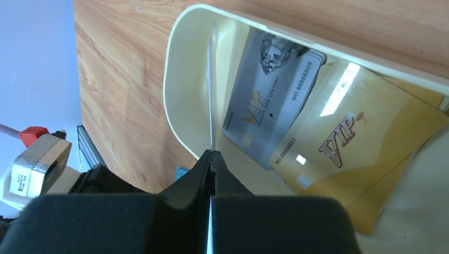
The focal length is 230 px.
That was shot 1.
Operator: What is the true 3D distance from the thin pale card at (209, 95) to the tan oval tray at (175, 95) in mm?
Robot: 29
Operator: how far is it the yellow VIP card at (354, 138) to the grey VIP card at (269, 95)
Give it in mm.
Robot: 58
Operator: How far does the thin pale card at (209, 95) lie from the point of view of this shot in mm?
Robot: 191
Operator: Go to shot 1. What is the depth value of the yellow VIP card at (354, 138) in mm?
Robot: 121
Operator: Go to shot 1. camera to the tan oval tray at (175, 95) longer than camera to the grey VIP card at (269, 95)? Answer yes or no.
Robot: Yes
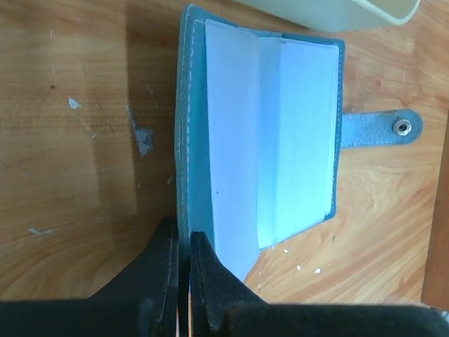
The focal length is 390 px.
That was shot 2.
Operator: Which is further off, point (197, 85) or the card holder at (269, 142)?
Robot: card holder at (269, 142)
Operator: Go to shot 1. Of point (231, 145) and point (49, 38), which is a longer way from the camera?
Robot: point (49, 38)
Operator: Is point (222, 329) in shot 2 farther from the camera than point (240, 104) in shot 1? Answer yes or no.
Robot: No
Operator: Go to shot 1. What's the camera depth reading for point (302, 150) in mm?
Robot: 145
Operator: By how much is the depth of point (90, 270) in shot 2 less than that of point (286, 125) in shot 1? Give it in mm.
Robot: 24
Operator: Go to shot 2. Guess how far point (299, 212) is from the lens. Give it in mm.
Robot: 200
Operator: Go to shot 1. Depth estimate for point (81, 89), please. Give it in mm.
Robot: 553
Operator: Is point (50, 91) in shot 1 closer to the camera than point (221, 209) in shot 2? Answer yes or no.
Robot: No
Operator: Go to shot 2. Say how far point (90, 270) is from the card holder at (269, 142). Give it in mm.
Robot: 91
